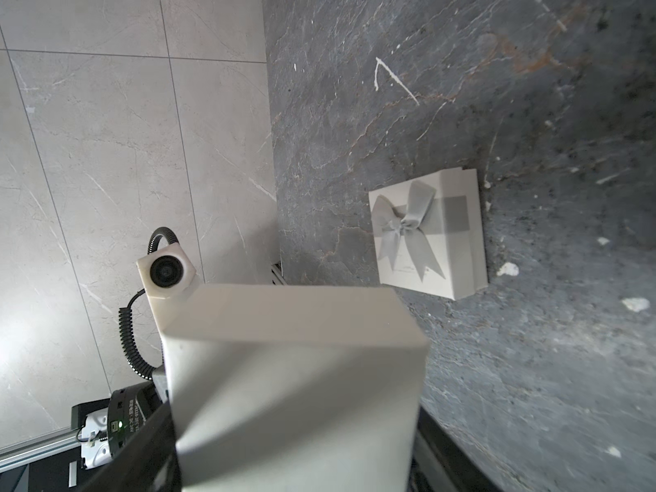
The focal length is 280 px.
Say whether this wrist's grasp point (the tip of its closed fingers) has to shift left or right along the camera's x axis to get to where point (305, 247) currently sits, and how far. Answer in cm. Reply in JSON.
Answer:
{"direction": "left", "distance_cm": 3.4}

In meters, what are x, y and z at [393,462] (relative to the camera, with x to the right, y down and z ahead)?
(0.018, 0.056, 0.078)

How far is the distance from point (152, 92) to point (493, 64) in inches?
23.44

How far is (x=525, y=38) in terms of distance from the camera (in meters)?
0.155

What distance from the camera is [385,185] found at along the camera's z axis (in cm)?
27.2

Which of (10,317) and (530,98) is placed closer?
(530,98)

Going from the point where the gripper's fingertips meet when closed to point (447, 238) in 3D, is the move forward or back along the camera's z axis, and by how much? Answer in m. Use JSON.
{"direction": "forward", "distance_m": 0.083}

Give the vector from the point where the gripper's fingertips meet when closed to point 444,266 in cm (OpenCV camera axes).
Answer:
(8.2, -3.9, 8.6)

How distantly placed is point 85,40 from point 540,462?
31.13 inches

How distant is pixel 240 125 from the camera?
600 millimetres

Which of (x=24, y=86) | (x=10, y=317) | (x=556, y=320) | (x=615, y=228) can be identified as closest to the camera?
(x=615, y=228)

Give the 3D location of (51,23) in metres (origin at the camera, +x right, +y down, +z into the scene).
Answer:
(-0.485, -0.365, 0.428)

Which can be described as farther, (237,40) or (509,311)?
(237,40)

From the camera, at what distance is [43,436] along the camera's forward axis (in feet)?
1.878

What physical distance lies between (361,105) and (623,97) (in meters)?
0.193

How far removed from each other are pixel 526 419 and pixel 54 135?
2.482 feet

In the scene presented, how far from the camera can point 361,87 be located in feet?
0.916

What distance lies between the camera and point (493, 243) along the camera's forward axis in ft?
0.621

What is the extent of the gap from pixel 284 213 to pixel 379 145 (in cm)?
33.0

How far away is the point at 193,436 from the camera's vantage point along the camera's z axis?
7.3cm

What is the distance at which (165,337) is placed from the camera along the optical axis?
0.211 ft

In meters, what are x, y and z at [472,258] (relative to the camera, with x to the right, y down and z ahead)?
(0.090, 0.008, 0.188)

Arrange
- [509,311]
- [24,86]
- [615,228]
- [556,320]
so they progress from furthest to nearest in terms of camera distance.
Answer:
[24,86] → [509,311] → [556,320] → [615,228]

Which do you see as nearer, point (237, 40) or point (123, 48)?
point (123, 48)

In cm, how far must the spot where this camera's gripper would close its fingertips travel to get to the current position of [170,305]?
14.3

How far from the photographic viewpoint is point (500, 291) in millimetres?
190

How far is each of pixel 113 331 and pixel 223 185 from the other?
0.409 m
